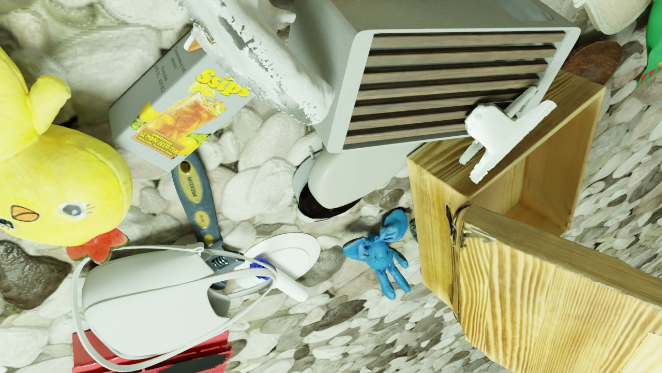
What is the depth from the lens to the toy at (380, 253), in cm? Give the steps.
Edge pixels: (392, 209), (392, 299)
Real size across the line of sight ~ 14.2 cm
Size in pixels = 299 - 209 = 90 px
Focal length ~ 470 px
Distance = focal length * real size / size in pixels = 470 * 14.2 / 90 = 74.2 cm
